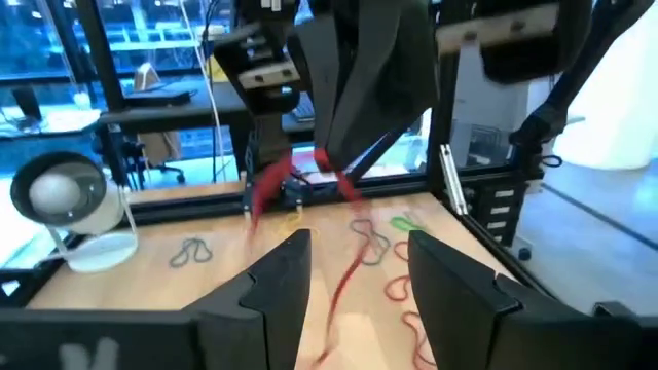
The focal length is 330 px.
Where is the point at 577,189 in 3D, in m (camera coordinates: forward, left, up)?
(2.368, -1.761, -0.006)

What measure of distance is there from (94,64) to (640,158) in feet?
11.199

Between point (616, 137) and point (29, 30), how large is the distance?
4564 millimetres

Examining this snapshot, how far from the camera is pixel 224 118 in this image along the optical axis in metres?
0.992

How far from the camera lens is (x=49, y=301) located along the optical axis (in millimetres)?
482

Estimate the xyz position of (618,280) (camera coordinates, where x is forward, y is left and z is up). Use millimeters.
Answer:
(1540, -1339, -427)

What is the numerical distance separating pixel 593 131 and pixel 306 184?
278.5cm

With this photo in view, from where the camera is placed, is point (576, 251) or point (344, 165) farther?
point (576, 251)

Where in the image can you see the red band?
(338,292)

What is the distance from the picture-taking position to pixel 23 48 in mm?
2564

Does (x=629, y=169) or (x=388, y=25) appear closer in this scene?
(x=388, y=25)

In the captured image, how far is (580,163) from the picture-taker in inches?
105.50

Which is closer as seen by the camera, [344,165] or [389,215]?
[344,165]

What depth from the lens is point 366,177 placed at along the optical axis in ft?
2.601

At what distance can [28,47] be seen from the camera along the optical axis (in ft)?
8.422

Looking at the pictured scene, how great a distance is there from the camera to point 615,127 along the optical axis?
2492 mm

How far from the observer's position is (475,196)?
0.775 metres

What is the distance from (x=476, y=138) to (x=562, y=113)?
0.743 metres
